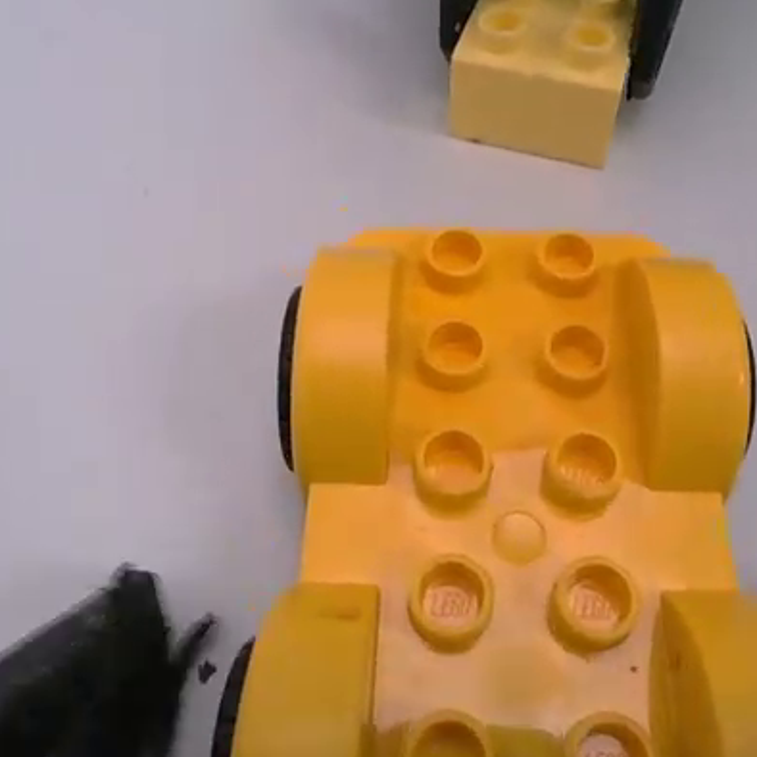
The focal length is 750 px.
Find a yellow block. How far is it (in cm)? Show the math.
Position in the image: (540, 56)
Edge pixels: (460, 39), (625, 75)
Span in the image = sqrt((625 - 460)^2 + (75 - 39)^2) = 169 px
Physical span: about 3.2 cm
Depth = focal length * physical span / span in the image = 750 * 3.2 / 169 = 14.2 cm
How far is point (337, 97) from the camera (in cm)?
16.1
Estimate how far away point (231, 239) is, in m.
0.139
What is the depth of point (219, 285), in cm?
13.3
